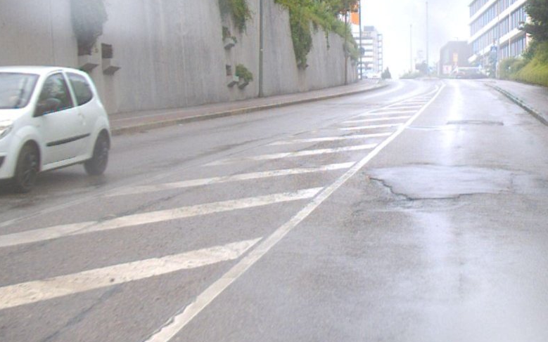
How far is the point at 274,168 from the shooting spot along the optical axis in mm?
16564

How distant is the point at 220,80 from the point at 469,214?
31.6 metres

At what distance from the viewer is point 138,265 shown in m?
8.93

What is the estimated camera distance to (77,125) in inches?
605

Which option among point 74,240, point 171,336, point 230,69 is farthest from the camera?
point 230,69

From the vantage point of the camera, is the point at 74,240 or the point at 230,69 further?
the point at 230,69

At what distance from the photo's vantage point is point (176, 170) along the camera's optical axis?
54.4 ft

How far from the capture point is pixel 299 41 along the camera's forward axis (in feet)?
189

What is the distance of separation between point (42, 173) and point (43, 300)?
6.79 meters

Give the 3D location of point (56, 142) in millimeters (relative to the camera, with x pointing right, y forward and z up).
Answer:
(-2686, 14728, 349)

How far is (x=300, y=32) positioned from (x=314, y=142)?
1420 inches

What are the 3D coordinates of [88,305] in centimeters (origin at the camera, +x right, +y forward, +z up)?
(-116, 755, -80)

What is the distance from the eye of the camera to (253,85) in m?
47.7

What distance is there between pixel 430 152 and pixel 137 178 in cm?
628

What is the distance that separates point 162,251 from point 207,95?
3179 centimetres

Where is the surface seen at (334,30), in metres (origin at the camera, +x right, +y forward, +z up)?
(3.85, 73.28, 8.63)

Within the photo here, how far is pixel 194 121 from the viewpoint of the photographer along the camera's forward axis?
1179 inches

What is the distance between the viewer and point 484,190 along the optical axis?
1379 cm

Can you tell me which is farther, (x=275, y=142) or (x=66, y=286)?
(x=275, y=142)

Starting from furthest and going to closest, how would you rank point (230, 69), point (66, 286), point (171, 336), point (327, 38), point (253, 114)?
point (327, 38) > point (230, 69) > point (253, 114) > point (66, 286) > point (171, 336)

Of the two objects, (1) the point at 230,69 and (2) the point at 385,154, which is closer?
(2) the point at 385,154

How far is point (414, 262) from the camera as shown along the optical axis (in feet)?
29.2

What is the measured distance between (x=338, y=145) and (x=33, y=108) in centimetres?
778
